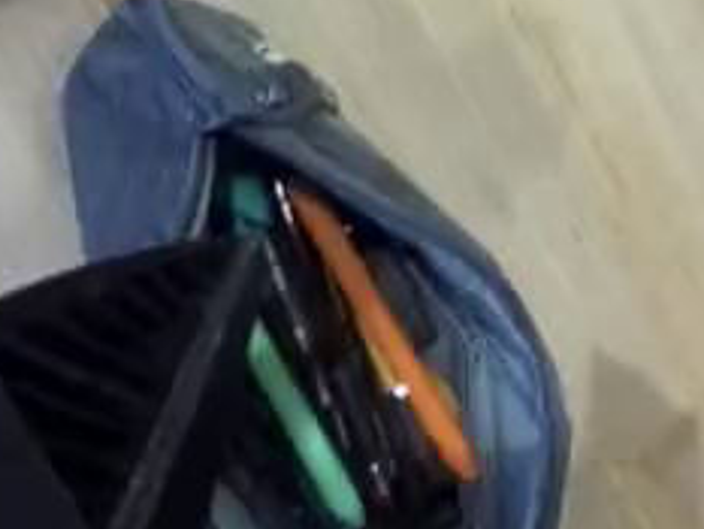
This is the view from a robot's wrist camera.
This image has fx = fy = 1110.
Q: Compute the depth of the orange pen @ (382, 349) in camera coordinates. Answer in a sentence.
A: It's roughly 36.9 cm from the lens.
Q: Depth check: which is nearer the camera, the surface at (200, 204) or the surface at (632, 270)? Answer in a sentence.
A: The surface at (200, 204) is closer.
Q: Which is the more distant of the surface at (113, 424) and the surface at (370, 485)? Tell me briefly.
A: The surface at (370, 485), by depth.
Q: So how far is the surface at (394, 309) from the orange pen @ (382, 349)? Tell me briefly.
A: Just about 1.3 cm.
